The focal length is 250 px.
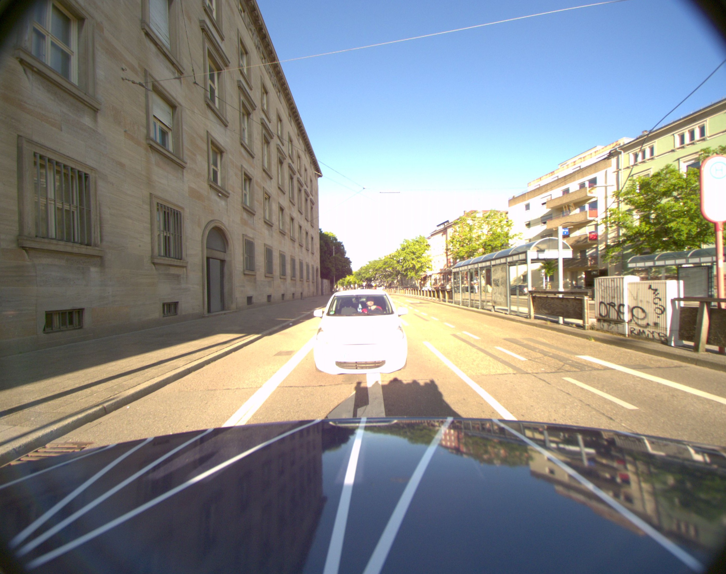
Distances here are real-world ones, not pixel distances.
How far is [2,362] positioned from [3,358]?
8 centimetres

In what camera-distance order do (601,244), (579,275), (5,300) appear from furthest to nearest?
(579,275) → (601,244) → (5,300)

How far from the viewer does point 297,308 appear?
18.9m

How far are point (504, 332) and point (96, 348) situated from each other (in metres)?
11.7

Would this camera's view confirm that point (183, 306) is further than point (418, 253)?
No

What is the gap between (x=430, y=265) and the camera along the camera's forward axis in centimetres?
6259

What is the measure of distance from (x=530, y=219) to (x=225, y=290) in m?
42.9

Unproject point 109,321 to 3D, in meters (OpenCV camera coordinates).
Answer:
(-7.40, 0.93, 7.40)

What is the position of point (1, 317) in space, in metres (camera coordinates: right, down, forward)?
(-7.42, 0.55, 5.21)

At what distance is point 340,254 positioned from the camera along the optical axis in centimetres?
6042

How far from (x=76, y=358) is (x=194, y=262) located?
20.1ft

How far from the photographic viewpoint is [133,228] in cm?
821

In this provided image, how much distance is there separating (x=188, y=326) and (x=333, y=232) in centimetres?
5390

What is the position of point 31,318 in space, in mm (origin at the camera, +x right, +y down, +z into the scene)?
(-7430, 646, 5685)

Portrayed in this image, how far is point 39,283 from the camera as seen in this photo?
5815 mm

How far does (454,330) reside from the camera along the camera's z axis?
9.06m

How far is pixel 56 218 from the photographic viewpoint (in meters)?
6.42

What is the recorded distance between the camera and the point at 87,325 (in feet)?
22.5

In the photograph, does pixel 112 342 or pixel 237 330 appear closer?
pixel 112 342

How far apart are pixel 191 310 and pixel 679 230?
3172 cm

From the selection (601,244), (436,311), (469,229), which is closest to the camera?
(436,311)

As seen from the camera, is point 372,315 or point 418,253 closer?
point 372,315

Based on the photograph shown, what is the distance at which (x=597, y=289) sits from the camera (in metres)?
6.72
